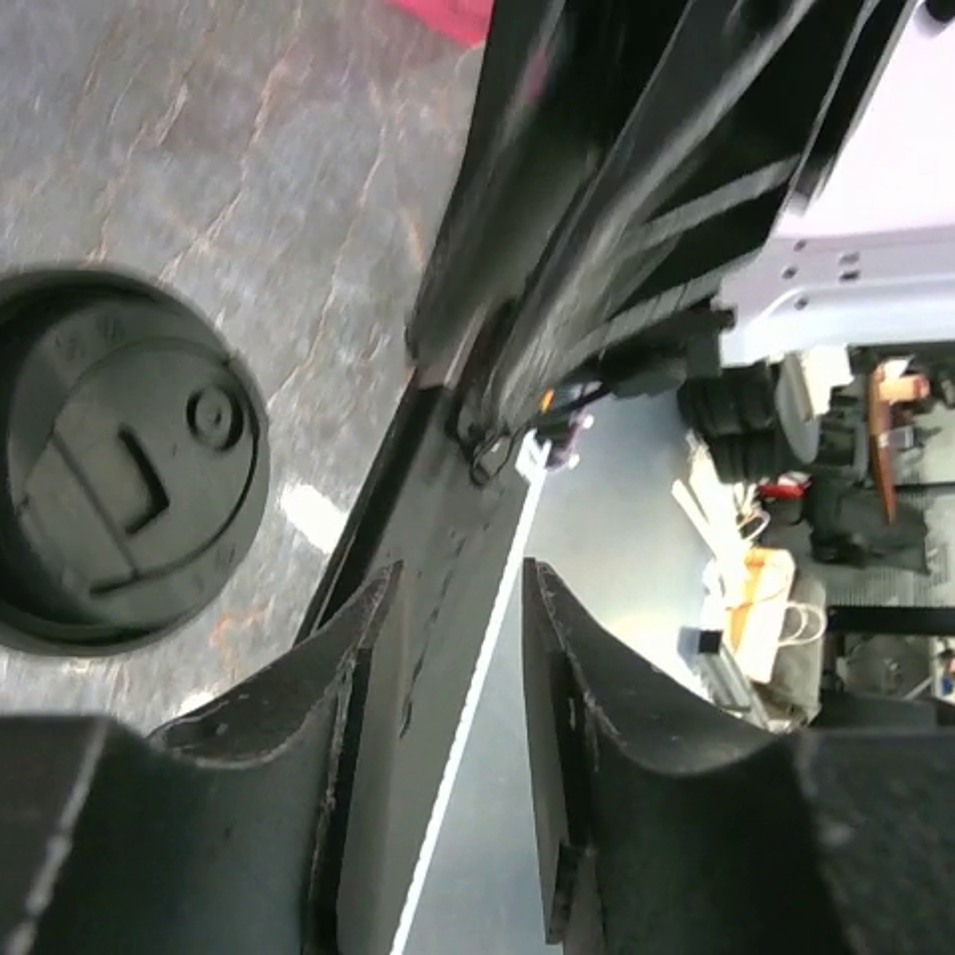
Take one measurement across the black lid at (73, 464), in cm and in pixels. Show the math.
Physical size ≈ 8.1 cm
Endpoints: (73, 271), (73, 651)
Size in pixels = 651 − 271 = 380 px
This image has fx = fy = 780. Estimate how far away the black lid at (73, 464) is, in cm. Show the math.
Depth = focal length × physical size ÷ size in pixels = 780 × 8.1 ÷ 380 = 16.6 cm
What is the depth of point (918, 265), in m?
0.397
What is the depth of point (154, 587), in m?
0.171
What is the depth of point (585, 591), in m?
0.620
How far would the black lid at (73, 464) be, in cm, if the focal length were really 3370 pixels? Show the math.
Depth = focal length × physical size ÷ size in pixels = 3370 × 8.1 ÷ 380 = 71.8 cm
